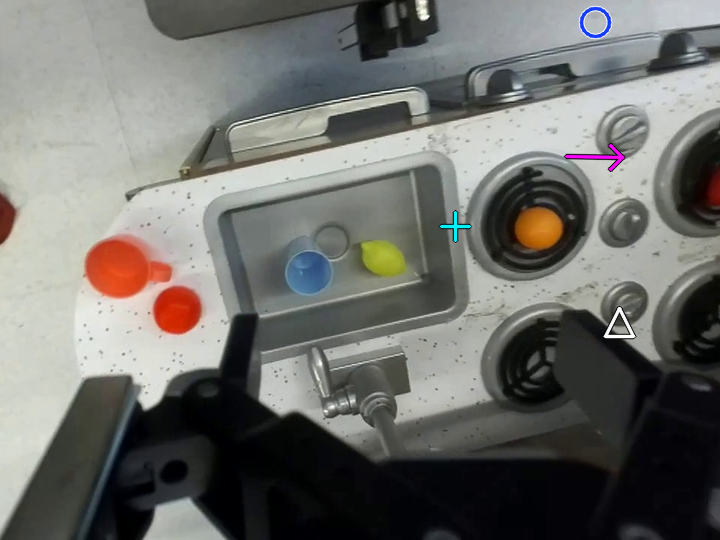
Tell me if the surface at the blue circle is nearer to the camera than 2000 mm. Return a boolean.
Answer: True
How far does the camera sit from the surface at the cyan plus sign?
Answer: About 560 mm.
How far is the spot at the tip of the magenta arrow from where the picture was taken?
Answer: It's about 562 mm away.
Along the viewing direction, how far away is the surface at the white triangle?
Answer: Approximately 627 mm.
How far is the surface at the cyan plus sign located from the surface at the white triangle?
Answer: Roughly 223 mm in a straight line.
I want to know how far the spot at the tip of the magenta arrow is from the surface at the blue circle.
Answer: Roughly 643 mm.
